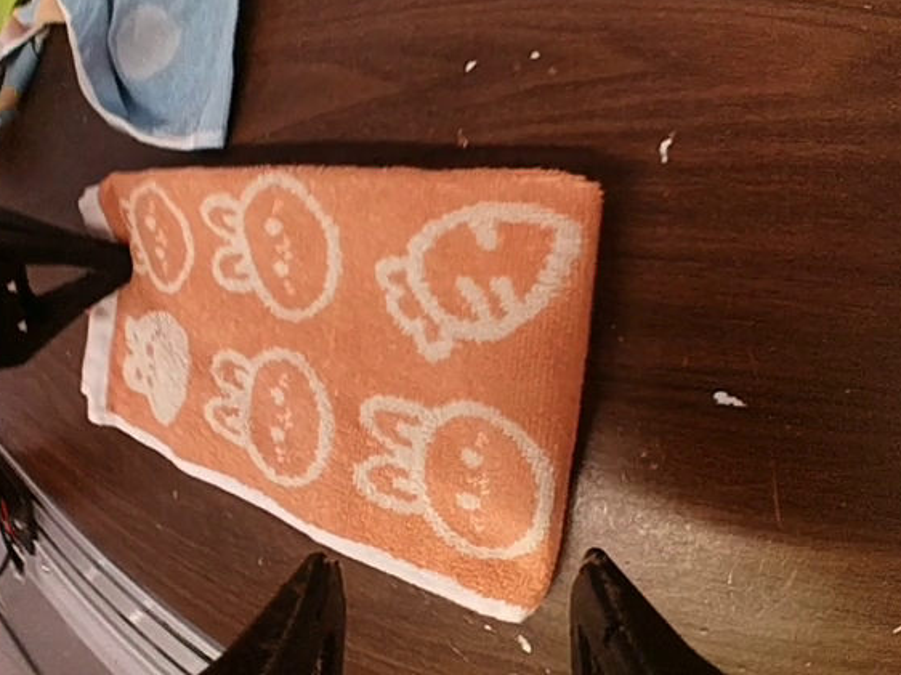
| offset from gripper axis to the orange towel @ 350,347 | 0.032 m left and 0.002 m up. |
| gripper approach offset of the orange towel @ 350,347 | 0.085 m. |
